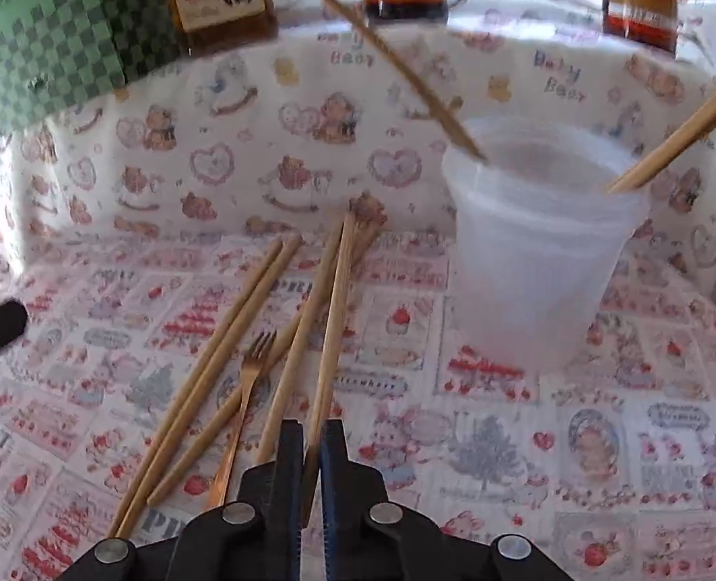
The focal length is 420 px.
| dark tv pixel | not in this picture |
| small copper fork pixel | 243,402 |
